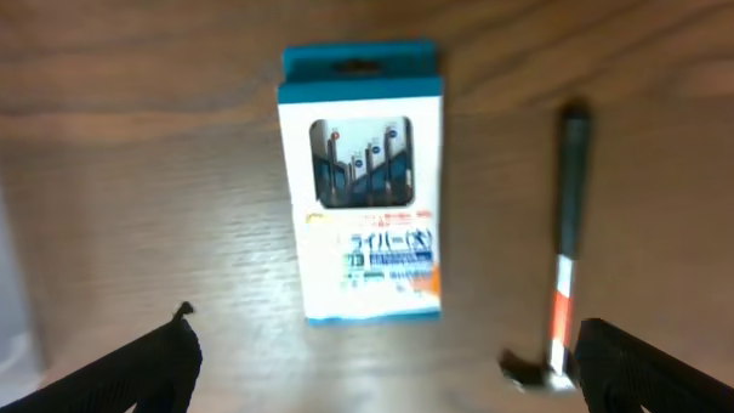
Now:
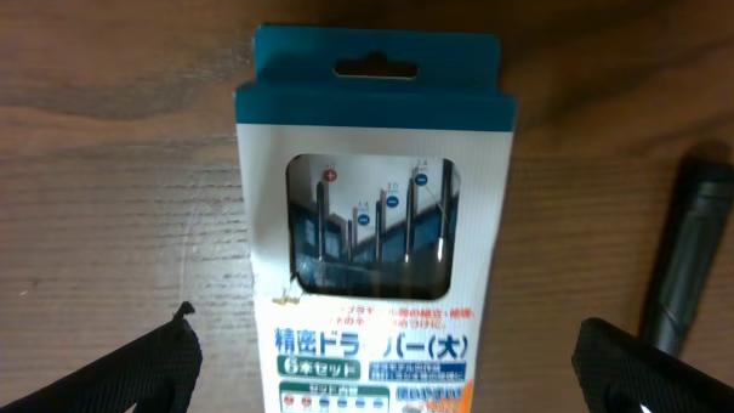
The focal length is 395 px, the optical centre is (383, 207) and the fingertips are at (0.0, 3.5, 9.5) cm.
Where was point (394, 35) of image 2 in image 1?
[366, 47]
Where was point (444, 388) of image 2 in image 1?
[419, 268]
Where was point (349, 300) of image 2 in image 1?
[353, 211]
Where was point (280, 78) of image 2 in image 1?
[302, 78]
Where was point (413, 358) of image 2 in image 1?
[396, 248]
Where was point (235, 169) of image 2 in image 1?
[279, 137]
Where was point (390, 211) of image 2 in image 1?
[375, 156]
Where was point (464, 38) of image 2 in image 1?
[409, 45]
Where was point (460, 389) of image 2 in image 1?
[430, 268]
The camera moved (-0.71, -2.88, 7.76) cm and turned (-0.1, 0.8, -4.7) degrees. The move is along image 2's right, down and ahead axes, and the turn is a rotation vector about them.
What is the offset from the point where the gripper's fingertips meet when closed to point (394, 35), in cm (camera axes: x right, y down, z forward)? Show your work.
In image 1: (366, 47)
Lens distortion: small
Without the rotation = (366, 47) rotated by (0.1, -0.8, 4.7) degrees = (374, 45)
Shift in x = 374 - 394 = -20 px
Pixels from centre = 374 - 383 = -9 px
Depth = (focal length · move right - pixels from centre · move ahead) / shift = (395 · (-0.71) - (-9) · 7.76) / (-20) = (-280.45 - (-69.84)) / (-20) = -210.61 / (-20) = 10.5 cm
Right of the camera = (x - centre x) · depth / focal length = (394 - 383) · 10.5 / 395 = 0.3 cm
Down from the camera = (y - centre y) · depth / focal length = (35 - 207) · 10.5 / 395 = -4.6 cm
Offset = (right, down, depth) - fingertips = (0.3, -4.6, 10.5) - (0.0, 3.5, 9.5) = (0.3, -8.1, 1.0) cm
Would the fingertips close on that exact spot? no
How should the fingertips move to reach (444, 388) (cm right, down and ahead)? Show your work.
In image 1: (419, 268)
Lens distortion: small
Without the rotation = (419, 268) rotated by (0.1, -0.8, 4.7) degrees = (408, 270)
Shift in y = 270 - 388 = -118 px
Pixels from centre = 270 - 207 = 63 px
Depth = (focal length · move down - pixels from centre · move ahead) / shift = (395 · (-2.88) - 63 · 7.76) / (-118) = (-1137.6 - 488.88) / (-118) = -1626.48 / (-118) = 13.8 cm
Right of the camera = (x - centre x) · depth / focal length = (444 - 383) · 13.8 / 395 = 2.1 cm
Down from the camera = (y - centre y) · depth / focal length = (388 - 207) · 13.8 / 395 = 6.3 cm
Offset = (right, down, depth) - fingertips = (2.1, 6.3, 13.8) - (0.0, 3.5, 9.5) = (2.1, 2.8, 4.3) cm
Would the fingertips close on that exact spot? no
